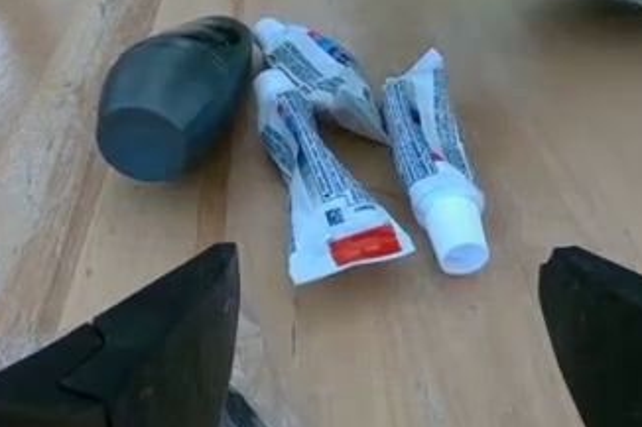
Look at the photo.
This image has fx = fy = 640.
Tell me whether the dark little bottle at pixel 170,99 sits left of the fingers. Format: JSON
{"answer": true}
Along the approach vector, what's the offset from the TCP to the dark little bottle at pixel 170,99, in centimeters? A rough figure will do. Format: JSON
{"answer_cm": 11}
